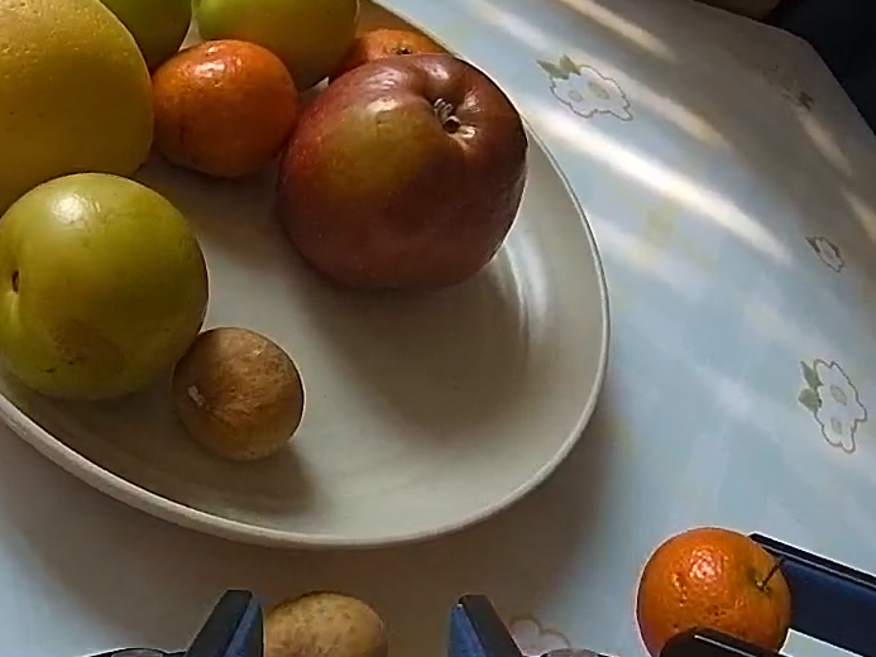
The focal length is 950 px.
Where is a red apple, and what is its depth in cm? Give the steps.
Location: (400, 183)
Edge pixels: (279, 171), (525, 171)
Size in the image = 525 - 279 = 246 px
Physical size ≈ 6.0 cm
Depth = focal length * physical size / size in the image = 950 * 6.0 / 246 = 23.2 cm
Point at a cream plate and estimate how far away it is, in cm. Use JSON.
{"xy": [441, 406], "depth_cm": 24.6}
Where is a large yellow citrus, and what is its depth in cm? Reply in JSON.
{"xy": [20, 86], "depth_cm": 17.6}
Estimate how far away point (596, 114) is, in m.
0.37
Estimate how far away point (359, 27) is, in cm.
28.5
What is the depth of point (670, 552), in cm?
19.2
